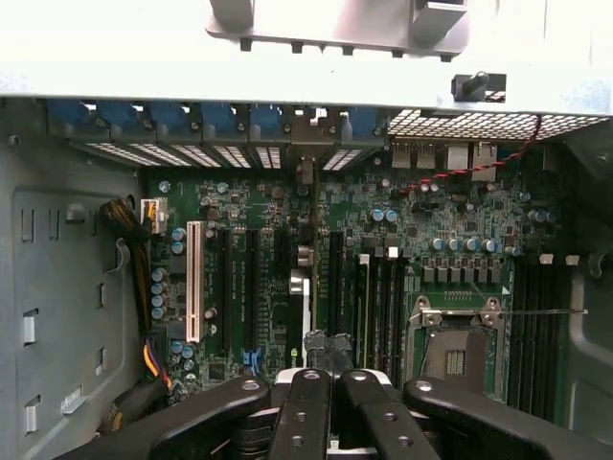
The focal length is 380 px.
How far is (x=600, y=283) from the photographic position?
10.78 inches

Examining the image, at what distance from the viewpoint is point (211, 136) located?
168mm

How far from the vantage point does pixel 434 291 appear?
28.8 centimetres

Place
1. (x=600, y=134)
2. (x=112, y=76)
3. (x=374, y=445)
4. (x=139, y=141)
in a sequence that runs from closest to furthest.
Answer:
(x=374, y=445)
(x=112, y=76)
(x=139, y=141)
(x=600, y=134)

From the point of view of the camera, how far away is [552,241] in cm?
29.1

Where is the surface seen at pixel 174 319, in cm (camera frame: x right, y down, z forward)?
(-9.7, 6.3, 27.8)

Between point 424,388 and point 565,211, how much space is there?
262mm

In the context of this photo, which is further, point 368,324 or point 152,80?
point 368,324

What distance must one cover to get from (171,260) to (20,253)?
123 millimetres

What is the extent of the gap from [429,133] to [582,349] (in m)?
0.207

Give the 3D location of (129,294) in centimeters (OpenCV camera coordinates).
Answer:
(-12.2, 4.1, 25.9)

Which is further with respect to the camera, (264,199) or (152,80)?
(264,199)

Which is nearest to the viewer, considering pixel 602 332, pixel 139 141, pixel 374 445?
pixel 374 445

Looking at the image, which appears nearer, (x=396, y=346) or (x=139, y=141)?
(x=139, y=141)

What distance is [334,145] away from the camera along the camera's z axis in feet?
0.573

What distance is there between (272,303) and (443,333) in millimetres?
133

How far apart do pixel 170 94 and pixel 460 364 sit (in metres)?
0.277

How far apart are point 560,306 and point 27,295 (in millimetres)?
346

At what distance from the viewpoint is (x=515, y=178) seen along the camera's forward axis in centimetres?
28.8

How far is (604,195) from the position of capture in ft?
0.867

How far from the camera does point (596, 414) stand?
0.272 metres

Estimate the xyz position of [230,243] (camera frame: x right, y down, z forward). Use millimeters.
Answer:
(-55, 7, 276)

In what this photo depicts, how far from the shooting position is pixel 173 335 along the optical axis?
0.275 m
